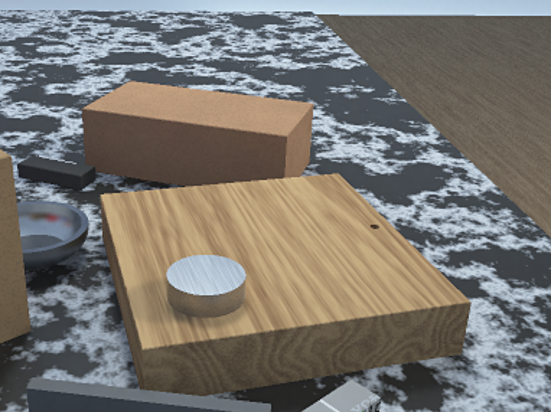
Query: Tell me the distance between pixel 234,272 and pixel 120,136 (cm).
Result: ~28cm
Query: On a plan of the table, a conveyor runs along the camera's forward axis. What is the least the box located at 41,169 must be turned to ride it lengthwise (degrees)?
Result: ~72°
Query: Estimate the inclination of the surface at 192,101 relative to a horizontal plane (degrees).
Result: ~0°
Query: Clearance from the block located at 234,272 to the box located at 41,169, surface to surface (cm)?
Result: ~9cm
